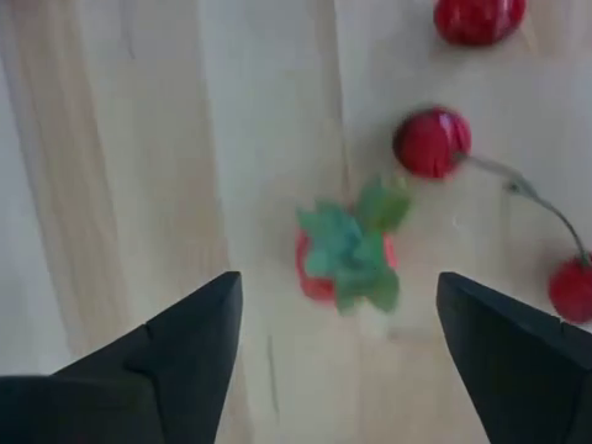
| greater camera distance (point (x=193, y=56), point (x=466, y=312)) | point (x=193, y=56) |
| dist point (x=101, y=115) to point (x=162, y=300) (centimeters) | 7 |
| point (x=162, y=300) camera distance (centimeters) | 16 |
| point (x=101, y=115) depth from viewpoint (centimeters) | 15 |
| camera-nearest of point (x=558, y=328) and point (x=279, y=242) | point (x=558, y=328) |
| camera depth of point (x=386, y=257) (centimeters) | 14 |
